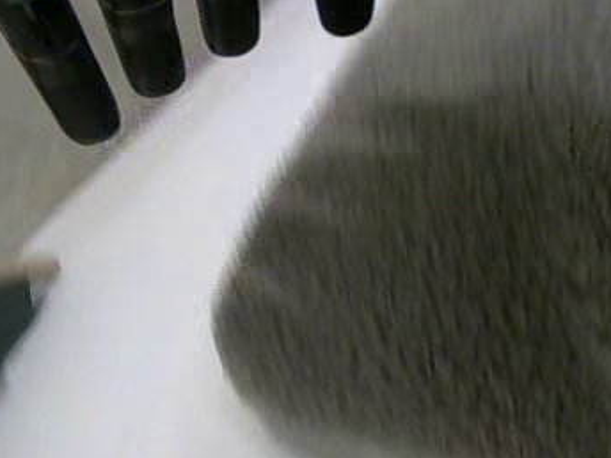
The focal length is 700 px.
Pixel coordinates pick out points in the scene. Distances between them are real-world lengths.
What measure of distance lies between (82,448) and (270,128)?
0.728 ft

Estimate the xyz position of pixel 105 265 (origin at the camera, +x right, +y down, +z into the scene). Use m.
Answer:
(-0.124, 0.024, 0.447)

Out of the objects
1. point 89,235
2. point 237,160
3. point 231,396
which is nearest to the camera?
point 231,396

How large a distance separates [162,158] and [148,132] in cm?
11.7

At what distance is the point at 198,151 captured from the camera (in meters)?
0.502

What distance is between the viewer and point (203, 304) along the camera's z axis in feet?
1.056

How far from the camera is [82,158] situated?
67.3 cm

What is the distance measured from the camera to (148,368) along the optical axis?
309 mm

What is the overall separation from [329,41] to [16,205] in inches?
13.19

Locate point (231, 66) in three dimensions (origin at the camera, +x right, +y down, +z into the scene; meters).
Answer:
(-0.063, -0.141, 0.635)

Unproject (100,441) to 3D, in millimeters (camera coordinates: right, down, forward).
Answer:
(-85, 88, 289)

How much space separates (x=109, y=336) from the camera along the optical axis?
0.361m

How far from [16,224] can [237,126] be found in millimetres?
280

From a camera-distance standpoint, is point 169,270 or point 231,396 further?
point 169,270

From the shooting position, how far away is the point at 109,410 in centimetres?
30.4

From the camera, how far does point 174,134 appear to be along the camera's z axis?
58.8cm

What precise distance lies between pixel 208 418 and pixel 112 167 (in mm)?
438

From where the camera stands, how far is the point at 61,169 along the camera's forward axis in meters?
0.664

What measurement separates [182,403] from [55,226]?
0.397 meters

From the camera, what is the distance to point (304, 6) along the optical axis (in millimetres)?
626

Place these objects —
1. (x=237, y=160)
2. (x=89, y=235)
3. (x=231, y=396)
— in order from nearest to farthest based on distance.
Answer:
(x=231, y=396), (x=237, y=160), (x=89, y=235)

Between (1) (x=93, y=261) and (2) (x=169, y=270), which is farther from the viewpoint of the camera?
(1) (x=93, y=261)
